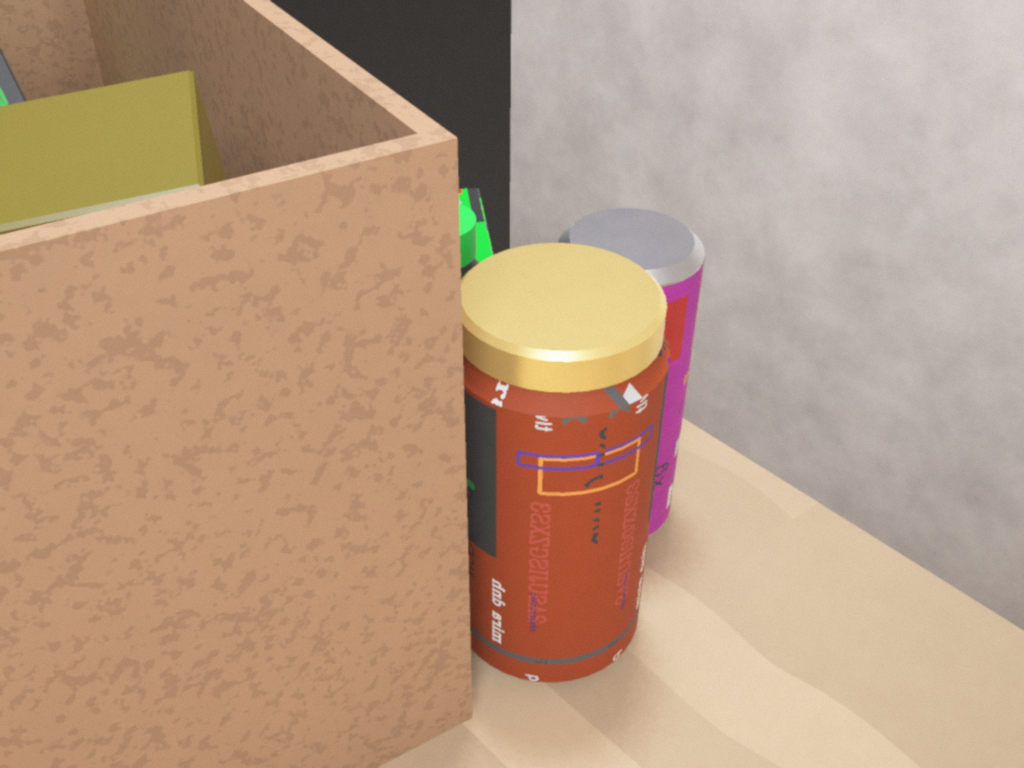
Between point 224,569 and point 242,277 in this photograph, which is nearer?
point 242,277

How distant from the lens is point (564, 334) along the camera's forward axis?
0.299m

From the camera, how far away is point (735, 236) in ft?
2.833

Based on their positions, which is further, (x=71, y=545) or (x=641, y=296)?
(x=641, y=296)

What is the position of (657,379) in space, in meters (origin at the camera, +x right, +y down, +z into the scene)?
(0.044, -0.001, 0.314)

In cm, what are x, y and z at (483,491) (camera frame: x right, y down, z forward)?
(-0.9, 3.4, 33.1)

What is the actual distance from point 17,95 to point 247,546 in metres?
0.175

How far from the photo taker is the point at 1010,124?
2.146 ft

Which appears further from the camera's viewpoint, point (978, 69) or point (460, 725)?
point (978, 69)

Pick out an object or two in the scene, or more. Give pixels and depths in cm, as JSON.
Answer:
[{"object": "jar", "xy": [559, 453], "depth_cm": 30.9}]

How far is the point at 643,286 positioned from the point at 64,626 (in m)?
0.186

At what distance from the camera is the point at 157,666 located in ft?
0.899

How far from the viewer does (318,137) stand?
0.296 meters

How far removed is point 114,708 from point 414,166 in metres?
0.162

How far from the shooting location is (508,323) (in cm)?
30.3

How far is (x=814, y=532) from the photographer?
44.5 cm

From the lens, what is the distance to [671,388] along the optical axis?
0.391 metres

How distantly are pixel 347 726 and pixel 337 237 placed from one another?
0.571 feet
